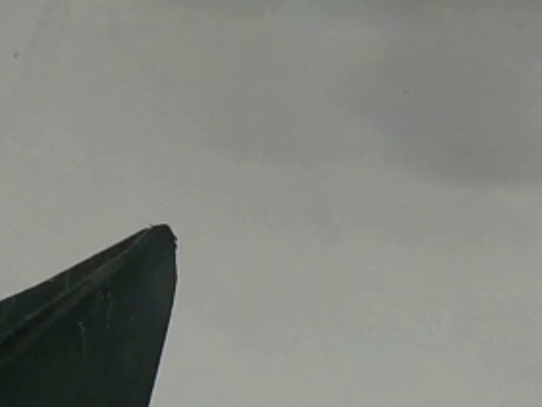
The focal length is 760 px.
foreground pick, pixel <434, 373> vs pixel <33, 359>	pixel <33, 359>
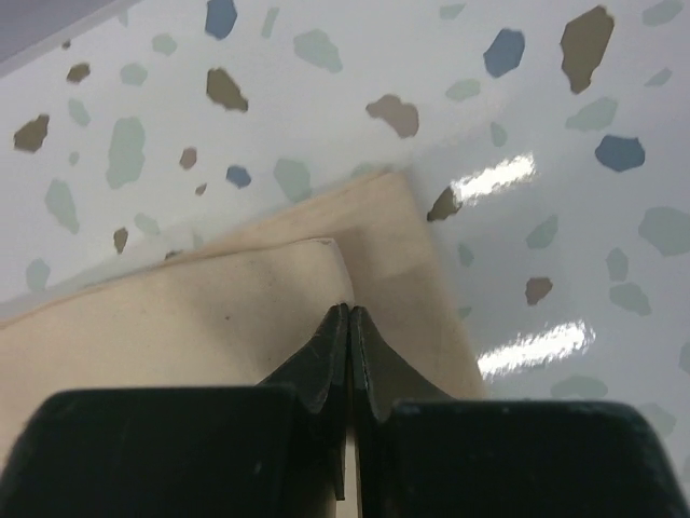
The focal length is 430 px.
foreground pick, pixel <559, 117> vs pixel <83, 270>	pixel <559, 117>
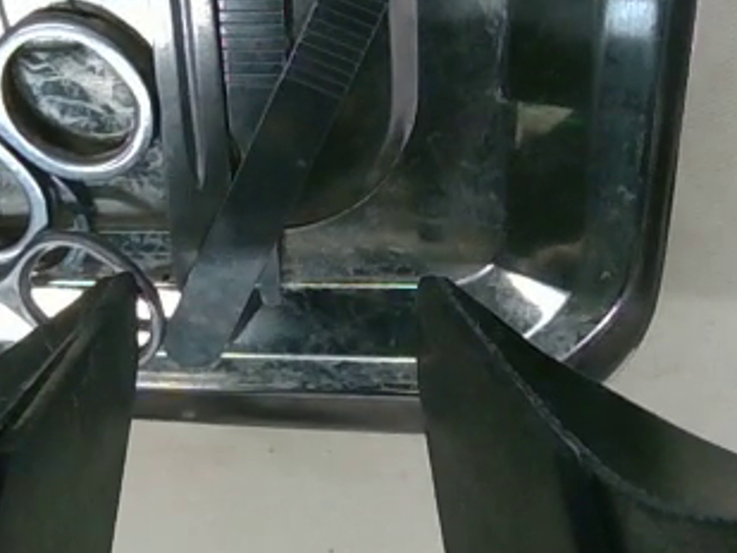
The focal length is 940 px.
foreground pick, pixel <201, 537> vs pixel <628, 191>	pixel <628, 191>
